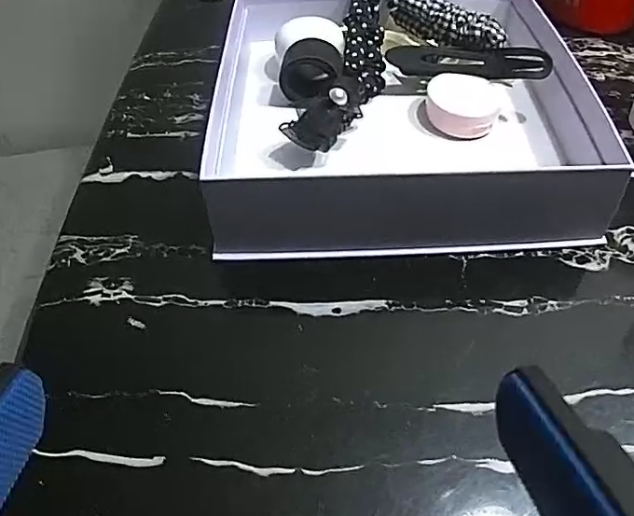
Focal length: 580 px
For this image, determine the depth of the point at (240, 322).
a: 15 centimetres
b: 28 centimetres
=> b
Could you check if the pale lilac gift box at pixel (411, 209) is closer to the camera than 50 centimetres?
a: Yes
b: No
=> a
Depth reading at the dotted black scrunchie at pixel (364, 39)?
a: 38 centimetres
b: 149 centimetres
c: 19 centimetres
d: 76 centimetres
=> a
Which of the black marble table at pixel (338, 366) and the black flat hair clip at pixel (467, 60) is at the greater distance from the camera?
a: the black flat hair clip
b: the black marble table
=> a
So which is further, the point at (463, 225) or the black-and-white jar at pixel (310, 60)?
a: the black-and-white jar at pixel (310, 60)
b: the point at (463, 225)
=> a
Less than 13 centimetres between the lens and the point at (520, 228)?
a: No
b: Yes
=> a
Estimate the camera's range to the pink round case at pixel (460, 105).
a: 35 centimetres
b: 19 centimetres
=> a
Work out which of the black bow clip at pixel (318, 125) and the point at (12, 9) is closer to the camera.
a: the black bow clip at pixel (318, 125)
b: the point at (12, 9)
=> a
